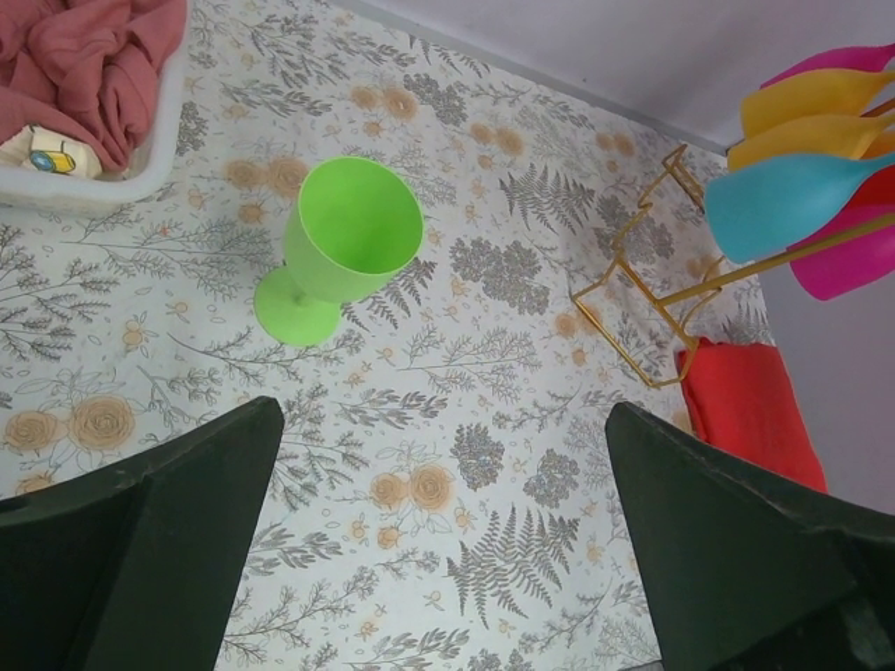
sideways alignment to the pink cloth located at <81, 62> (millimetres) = 224 to the left
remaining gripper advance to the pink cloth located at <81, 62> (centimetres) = 26.5
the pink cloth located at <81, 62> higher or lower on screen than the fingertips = higher
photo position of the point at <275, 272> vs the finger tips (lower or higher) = higher
